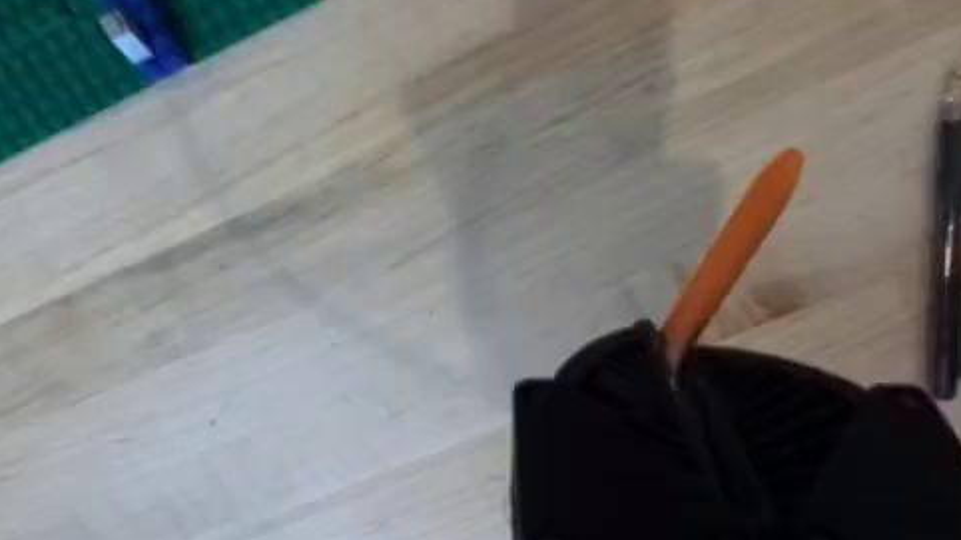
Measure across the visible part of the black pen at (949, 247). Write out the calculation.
Physical size ≈ 14.2 cm
Opposite edges: (948, 399), (952, 74)
Apparent size = √((952 − 948)² + (399 − 74)²) = 325 px
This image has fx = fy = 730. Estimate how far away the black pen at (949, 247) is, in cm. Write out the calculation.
Distance = focal length × physical size ÷ apparent size = 730 × 14.2 ÷ 325 = 31.9 cm
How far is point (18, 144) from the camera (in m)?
0.29
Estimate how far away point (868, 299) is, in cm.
32.1
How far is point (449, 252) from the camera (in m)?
0.31
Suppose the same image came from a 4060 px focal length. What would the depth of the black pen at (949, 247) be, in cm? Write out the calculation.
Distance = focal length × physical size ÷ apparent size = 4060 × 14.2 ÷ 325 = 177.4 cm
